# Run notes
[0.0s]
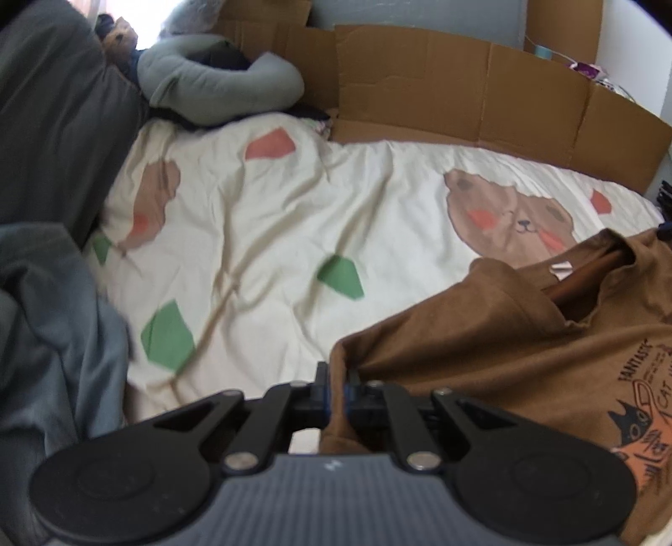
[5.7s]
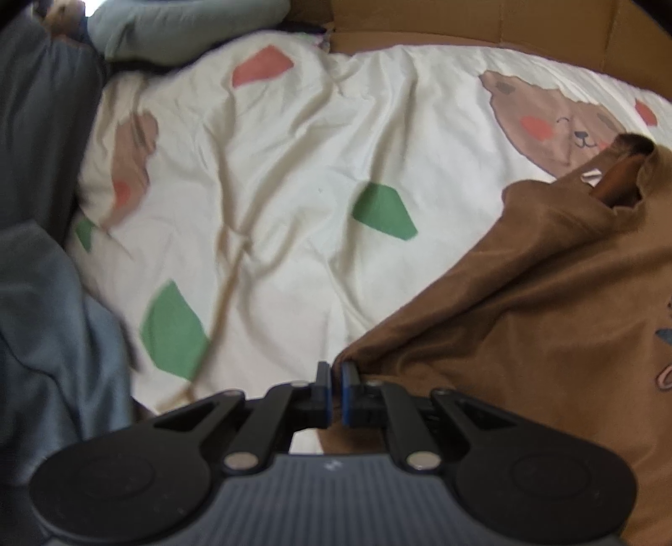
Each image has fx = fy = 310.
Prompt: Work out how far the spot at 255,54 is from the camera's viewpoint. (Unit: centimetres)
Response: 26.3

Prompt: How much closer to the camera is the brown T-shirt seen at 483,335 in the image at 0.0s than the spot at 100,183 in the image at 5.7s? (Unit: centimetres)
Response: 11.1

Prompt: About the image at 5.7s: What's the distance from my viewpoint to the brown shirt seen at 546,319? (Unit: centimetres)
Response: 15.8

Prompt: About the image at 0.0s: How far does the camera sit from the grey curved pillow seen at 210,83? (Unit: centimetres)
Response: 34.1

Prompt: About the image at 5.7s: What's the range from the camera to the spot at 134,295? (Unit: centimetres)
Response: 21.2

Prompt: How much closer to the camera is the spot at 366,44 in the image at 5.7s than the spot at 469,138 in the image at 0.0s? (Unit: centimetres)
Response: 15.8

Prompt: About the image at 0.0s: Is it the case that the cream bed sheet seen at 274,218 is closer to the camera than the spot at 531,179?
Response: yep

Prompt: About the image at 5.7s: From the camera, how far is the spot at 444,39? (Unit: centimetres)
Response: 36.2

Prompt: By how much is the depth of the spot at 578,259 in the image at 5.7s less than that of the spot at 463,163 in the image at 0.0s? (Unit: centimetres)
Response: 27.1

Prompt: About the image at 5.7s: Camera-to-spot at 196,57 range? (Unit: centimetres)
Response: 27.5

